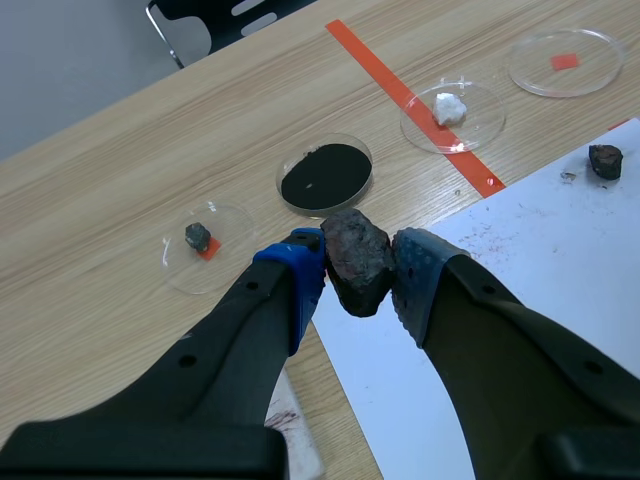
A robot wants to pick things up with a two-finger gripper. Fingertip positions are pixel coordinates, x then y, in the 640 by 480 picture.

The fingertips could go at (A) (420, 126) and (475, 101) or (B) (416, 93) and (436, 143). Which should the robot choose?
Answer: A

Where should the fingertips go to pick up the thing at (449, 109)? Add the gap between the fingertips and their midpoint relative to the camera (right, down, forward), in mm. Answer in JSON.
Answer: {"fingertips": [[421, 113], [478, 109]], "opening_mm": 50, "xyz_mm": [116, -125, 360]}

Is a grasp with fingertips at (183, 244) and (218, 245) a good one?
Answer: Yes

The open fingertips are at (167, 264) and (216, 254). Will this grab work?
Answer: No

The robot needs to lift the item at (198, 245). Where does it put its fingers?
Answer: [[181, 245], [220, 241]]

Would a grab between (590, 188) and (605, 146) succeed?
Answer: Yes

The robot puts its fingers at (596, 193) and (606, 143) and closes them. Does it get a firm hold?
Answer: Yes

